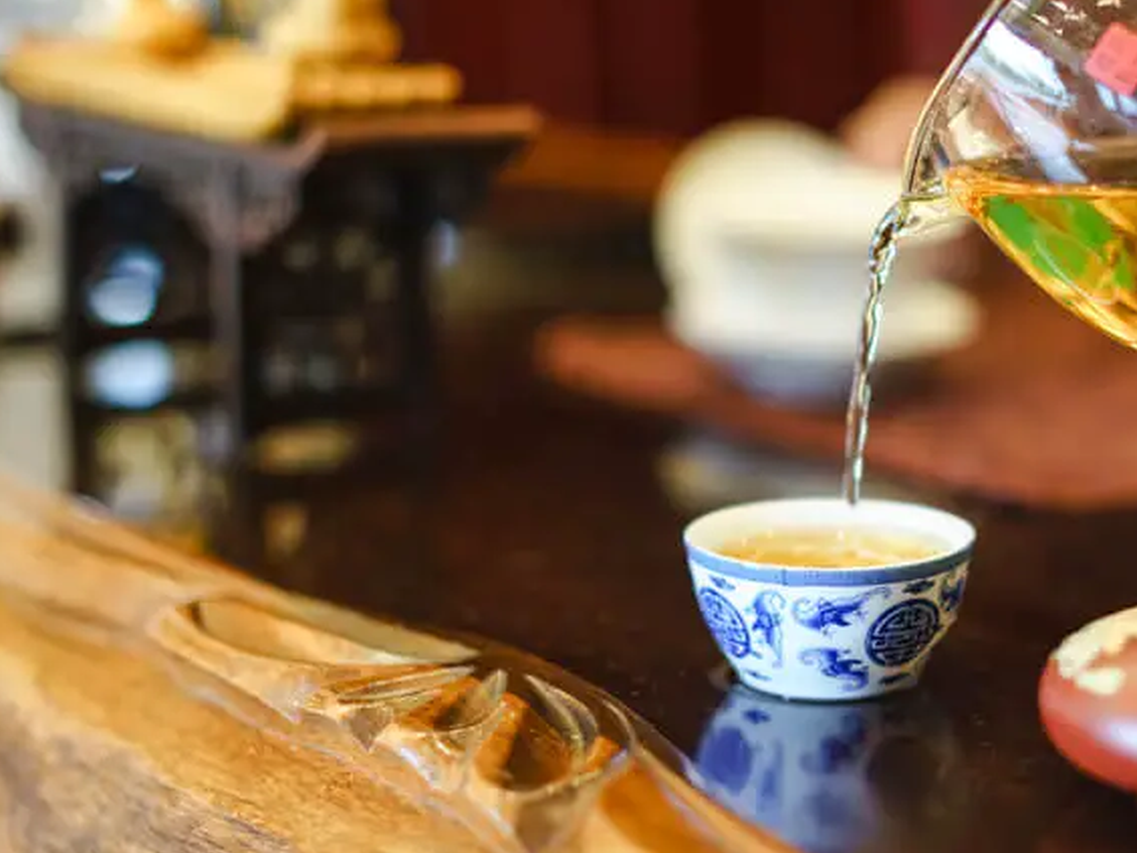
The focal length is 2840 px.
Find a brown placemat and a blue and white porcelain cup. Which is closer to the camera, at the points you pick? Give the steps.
Brown placemat: pixel (950, 424), depth ~ 96.8 cm
Blue and white porcelain cup: pixel (829, 601), depth ~ 64.3 cm
Depths: 64.3 < 96.8
Answer: blue and white porcelain cup
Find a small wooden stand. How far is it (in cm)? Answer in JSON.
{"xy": [261, 190], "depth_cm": 95.6}
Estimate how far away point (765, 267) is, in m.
1.031
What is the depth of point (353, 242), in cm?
102.5
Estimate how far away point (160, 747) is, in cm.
67.7
